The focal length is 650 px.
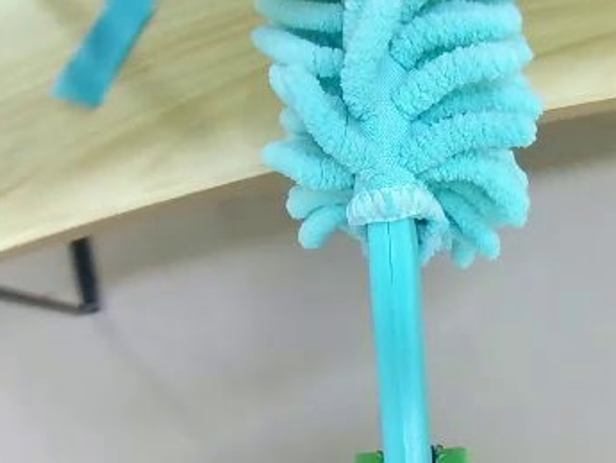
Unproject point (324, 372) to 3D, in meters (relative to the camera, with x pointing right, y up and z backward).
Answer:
(0.009, -0.079, -0.358)

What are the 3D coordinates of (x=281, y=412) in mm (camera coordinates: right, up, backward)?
(-16, -101, -355)

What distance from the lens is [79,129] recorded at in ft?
0.731

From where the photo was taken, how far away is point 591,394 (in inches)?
13.54

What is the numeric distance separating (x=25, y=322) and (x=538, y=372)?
12.23 inches

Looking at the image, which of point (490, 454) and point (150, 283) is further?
point (150, 283)

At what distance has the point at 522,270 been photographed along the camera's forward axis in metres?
0.362

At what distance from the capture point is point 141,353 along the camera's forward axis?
14.46 inches

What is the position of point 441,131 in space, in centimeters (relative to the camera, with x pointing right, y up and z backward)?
(2.6, 2.0, -12.6)

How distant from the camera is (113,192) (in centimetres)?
21.7

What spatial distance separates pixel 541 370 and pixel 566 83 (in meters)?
0.194

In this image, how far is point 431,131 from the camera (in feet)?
0.416

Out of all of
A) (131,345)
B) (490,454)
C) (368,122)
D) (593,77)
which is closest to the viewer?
(368,122)

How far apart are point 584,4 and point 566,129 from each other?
169mm

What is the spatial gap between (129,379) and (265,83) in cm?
21.8

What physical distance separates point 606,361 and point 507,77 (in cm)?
27.6

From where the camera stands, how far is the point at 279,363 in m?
0.361

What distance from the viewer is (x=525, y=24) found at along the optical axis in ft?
0.721

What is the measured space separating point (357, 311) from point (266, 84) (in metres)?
0.177

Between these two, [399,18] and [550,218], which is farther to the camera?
[550,218]

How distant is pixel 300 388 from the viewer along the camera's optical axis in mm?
357

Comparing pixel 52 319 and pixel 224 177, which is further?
pixel 52 319

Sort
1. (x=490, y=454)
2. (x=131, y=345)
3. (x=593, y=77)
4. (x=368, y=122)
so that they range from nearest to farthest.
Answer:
(x=368, y=122), (x=593, y=77), (x=490, y=454), (x=131, y=345)
